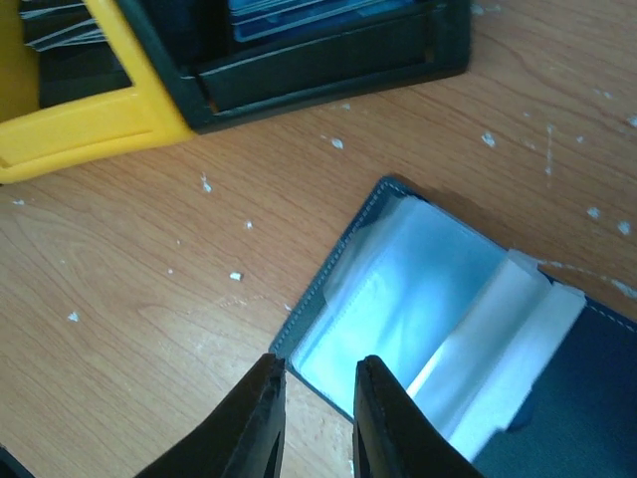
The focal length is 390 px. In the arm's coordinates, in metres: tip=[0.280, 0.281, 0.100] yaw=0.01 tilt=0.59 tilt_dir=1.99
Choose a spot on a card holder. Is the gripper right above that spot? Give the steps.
Card holder: pixel (418, 289)
Spot straight below the gripper: (370, 321)
Gap right in the picture ≈ 0.020 m
Gap up in the picture ≈ 0.014 m
Picture right, in the arm's axes = (cos(yaw), sin(yaw)) = (cos(0.01), sin(0.01)) = (1.000, 0.010)
Picture up, in the arm's axes = (-sin(yaw), cos(yaw)) = (-0.010, 1.000)
Move = gap right × picture right + gap up × picture up = 0.020 × (1.000, 0.010) + 0.014 × (-0.010, 1.000) = (0.020, 0.014) m
New position = tip + move = (0.280, 0.281) + (0.020, 0.014) = (0.300, 0.295) m
Distance to move = √(0.020² + 0.014²) = 0.024 m
Lined up (within 0.02 m)? 0.024 ≥ 0.02, so no
